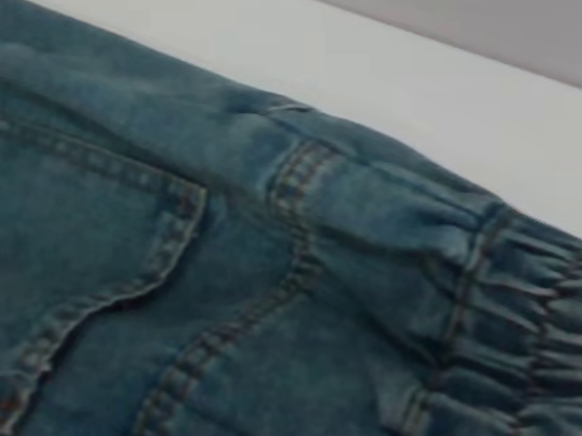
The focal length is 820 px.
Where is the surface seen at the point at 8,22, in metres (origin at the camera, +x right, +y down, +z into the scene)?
(-0.126, -0.088, 0.368)

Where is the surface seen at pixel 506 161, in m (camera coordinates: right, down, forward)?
(0.083, -0.022, 0.326)

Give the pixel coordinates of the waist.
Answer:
(525,366)

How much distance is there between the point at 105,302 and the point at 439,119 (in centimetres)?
15.1

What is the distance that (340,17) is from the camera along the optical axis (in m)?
0.371

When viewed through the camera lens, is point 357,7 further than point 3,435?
Yes

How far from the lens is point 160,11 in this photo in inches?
14.77

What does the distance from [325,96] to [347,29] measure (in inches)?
1.59

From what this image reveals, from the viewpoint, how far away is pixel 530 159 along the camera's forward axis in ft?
1.071

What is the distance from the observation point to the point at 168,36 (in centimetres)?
36.6

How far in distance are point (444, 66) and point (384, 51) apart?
0.026m

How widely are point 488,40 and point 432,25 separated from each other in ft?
0.079

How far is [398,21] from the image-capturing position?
36.3 centimetres

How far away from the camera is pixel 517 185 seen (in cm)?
32.0

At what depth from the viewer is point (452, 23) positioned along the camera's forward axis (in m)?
0.351

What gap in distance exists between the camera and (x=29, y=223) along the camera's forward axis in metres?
0.314

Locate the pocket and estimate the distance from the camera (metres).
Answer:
(7, 271), 0.303 metres
